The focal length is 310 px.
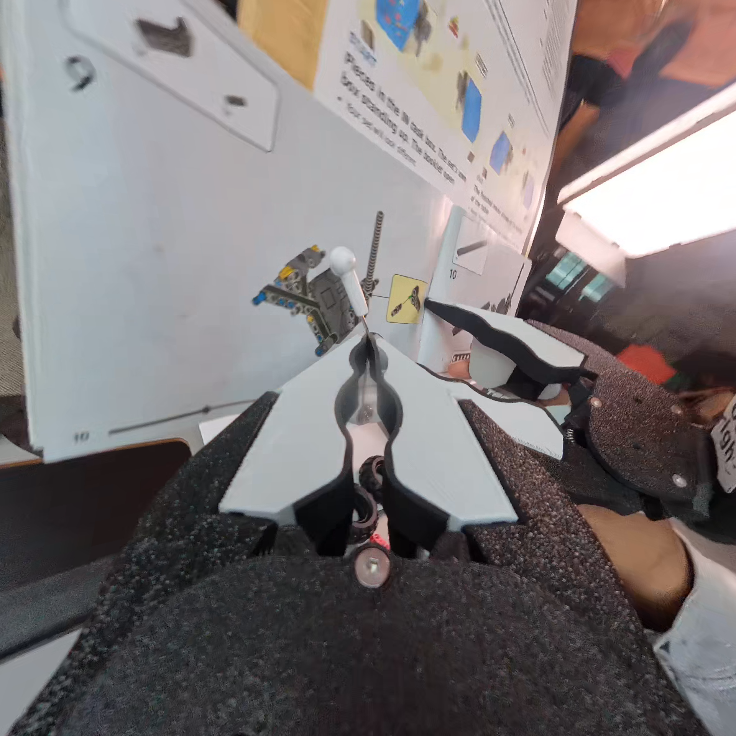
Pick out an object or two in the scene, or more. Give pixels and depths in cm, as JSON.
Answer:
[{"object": "open instruction booklet", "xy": [159, 239], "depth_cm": 9.6}, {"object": "white knob", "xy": [345, 271], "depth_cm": 14.8}]

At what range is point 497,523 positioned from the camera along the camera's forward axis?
0.062 metres

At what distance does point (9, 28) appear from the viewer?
6.4 cm

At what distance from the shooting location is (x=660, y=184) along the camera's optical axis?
0.430 meters

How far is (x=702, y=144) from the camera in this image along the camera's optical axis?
0.366 metres

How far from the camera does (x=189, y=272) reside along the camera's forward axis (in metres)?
0.105

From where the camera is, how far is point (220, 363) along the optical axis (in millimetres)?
123

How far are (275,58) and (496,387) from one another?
8.40 inches

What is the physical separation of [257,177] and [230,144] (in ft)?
0.040

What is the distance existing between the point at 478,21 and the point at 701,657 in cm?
39.9

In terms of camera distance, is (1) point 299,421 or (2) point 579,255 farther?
(2) point 579,255

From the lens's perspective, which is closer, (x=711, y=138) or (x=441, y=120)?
(x=441, y=120)

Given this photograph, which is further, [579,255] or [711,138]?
[579,255]

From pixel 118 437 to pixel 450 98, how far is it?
9.01 inches

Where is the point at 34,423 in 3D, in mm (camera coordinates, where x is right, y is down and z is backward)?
(-93, 15, -86)

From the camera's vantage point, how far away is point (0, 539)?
18.4 cm

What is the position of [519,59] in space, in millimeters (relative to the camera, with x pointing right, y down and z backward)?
(104, -211, -211)

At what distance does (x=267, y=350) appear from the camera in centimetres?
13.8
